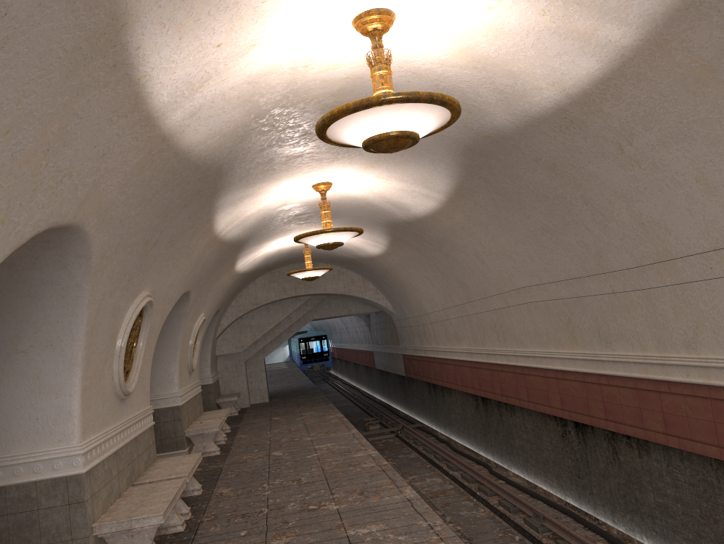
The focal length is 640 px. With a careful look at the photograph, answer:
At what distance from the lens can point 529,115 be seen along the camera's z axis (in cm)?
579

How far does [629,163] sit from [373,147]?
2512 millimetres

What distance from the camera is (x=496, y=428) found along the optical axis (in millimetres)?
12098

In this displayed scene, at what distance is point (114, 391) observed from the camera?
22.6 feet

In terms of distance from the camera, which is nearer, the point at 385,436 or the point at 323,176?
the point at 323,176

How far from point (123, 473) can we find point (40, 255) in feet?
10.2

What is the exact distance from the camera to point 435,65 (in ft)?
17.4

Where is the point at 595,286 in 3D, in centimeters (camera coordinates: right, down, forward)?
(267, 17, 736)

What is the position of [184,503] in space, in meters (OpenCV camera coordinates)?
(-2.07, 2.71, 7.54)

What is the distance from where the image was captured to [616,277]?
6850 millimetres

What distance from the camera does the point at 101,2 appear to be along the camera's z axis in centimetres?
291

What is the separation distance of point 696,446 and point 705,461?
8.1 inches

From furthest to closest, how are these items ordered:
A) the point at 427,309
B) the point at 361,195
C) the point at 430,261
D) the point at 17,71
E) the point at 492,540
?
1. the point at 427,309
2. the point at 430,261
3. the point at 361,195
4. the point at 492,540
5. the point at 17,71

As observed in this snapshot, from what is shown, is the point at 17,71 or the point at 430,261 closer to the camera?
the point at 17,71

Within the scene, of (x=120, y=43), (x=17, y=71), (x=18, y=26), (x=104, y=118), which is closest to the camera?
(x=18, y=26)

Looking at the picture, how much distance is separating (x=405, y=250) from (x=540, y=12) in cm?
880

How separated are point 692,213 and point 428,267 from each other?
25.4 feet

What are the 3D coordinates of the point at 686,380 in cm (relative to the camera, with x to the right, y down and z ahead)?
(307, 102, 607)

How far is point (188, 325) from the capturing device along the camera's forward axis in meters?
12.0

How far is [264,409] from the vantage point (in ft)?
60.4

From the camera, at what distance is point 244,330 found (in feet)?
62.7

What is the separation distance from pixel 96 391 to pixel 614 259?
5379 mm

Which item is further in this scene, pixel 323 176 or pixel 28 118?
pixel 323 176
